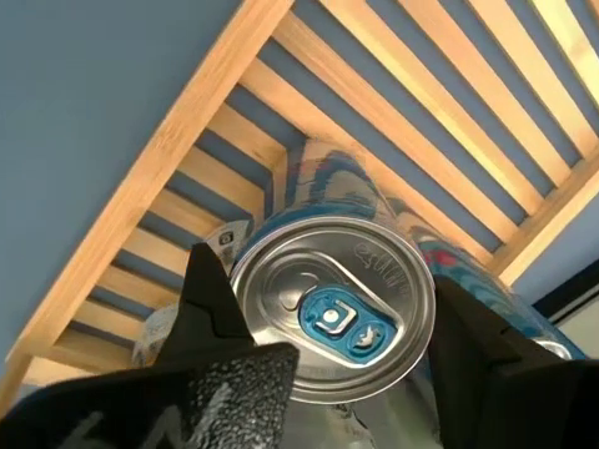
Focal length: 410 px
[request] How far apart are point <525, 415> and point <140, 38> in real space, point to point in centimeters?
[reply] About 19.6 cm
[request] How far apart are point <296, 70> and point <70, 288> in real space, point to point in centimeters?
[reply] About 15.8 cm
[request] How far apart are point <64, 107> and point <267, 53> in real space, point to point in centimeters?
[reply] About 9.5 cm
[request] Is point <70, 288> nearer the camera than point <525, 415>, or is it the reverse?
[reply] Point <525, 415>
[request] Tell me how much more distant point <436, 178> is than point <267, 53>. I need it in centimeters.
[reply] About 5.3 cm
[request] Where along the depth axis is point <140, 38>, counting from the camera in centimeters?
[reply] About 18.2 cm
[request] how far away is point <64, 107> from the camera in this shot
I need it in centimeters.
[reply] About 18.8 cm
